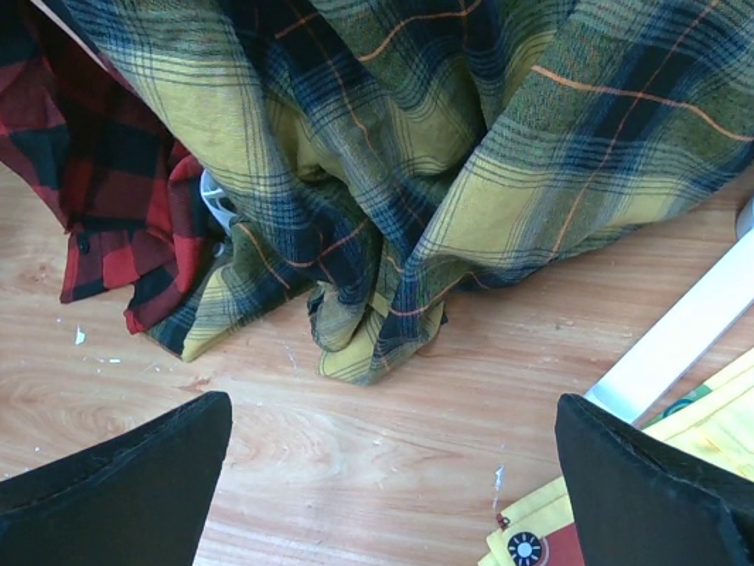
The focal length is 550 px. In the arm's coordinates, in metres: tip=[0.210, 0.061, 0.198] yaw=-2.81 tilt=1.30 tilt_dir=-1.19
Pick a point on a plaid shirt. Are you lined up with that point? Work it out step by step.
Plaid shirt: pixel (58, 120)
Spot straight below the gripper: (458, 503)
Offset right in the image ~ -0.221 m
Offset up in the image ~ 0.207 m
Image right, in the arm's axes = (cos(yaw), sin(yaw)) = (cos(-2.81), sin(-2.81)) = (-0.946, -0.326)
Image up, in the arm's axes = (-sin(yaw), cos(yaw)) = (0.326, -0.946)
Move = offset right * image right + offset up * image up = -0.221 * (-0.946, -0.326) + 0.207 * (0.326, -0.946) = (0.277, -0.124) m
New position = tip + move = (0.210, 0.061) + (0.277, -0.124) = (0.487, -0.063) m
Length of the move = sqrt(0.277**2 + (-0.124)**2) = 0.303 m
Lined up (within 0.02 m)? 0.303 >= 0.02, so no
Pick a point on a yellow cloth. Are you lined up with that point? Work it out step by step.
Yellow cloth: pixel (750, 420)
Spot straight below the gripper: (458, 503)
Offset right in the image ~ 0.163 m
Offset up in the image ~ 0.038 m
Image right, in the arm's axes = (cos(yaw), sin(yaw)) = (cos(-2.81), sin(-2.81)) = (-0.946, -0.326)
Image up, in the arm's axes = (-sin(yaw), cos(yaw)) = (0.326, -0.946)
Move = offset right * image right + offset up * image up = 0.163 * (-0.946, -0.326) + 0.038 * (0.326, -0.946) = (-0.142, -0.089) m
New position = tip + move = (0.210, 0.061) + (-0.142, -0.089) = (0.068, -0.028) m
Length of the move = sqrt((-0.142)**2 + (-0.089)**2) = 0.168 m
Lined up (within 0.02 m)? 0.168 >= 0.02, so no
